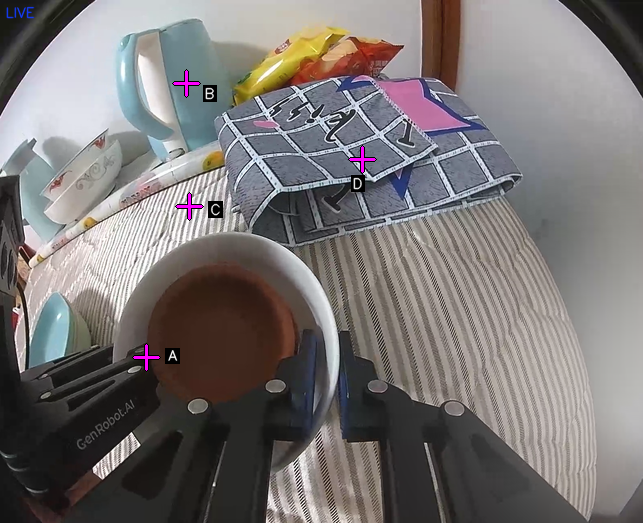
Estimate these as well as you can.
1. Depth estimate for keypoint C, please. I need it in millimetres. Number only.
242
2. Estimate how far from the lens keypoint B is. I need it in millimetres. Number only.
214
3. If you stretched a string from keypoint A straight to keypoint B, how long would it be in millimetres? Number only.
303
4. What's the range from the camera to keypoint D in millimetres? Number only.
196
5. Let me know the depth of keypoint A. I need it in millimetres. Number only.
93
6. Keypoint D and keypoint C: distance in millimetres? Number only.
185
